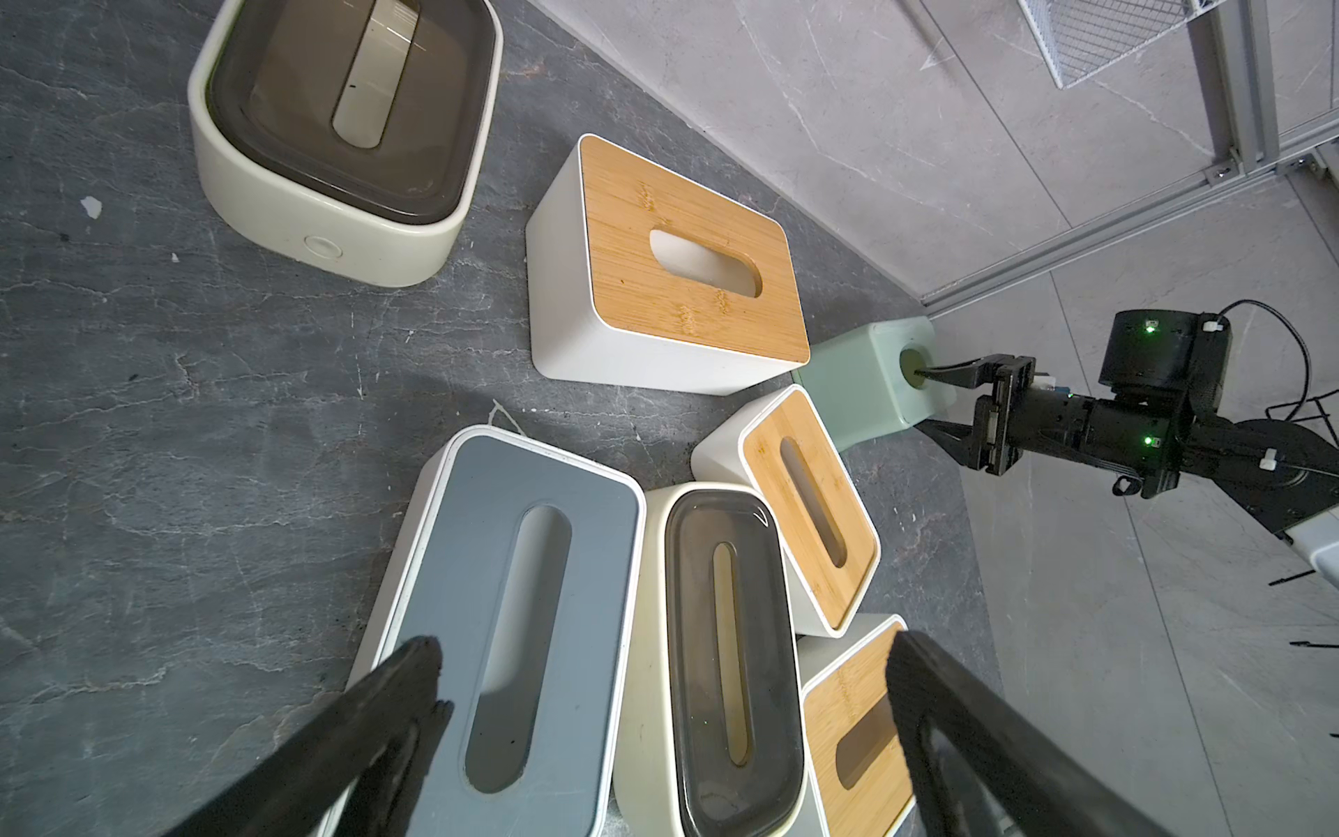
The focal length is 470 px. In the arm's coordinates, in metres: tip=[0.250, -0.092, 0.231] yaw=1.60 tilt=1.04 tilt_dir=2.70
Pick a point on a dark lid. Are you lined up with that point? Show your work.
Dark lid: at (346, 94)
Where the gripper would land, going straight down: (423, 639)
Offset right in the image ~ -0.098 m
Offset up in the image ~ 0.243 m
Image right, in the arm's axes = (cos(yaw), sin(yaw)) = (cos(1.60), sin(1.60)) = (-0.029, 1.000)
Image up, in the arm's axes = (-sin(yaw), cos(yaw)) = (-1.000, -0.029)
Move = offset right * image right + offset up * image up = -0.098 * (-0.029, 1.000) + 0.243 * (-1.000, -0.029) = (-0.240, -0.105) m
New position = tip + move = (0.250, -0.092) + (-0.240, -0.105) = (0.010, -0.197) m
Length of the move = sqrt((-0.240)**2 + (-0.105)**2) = 0.262 m
Lined up (within 0.02 m)? 0.262 >= 0.02, so no
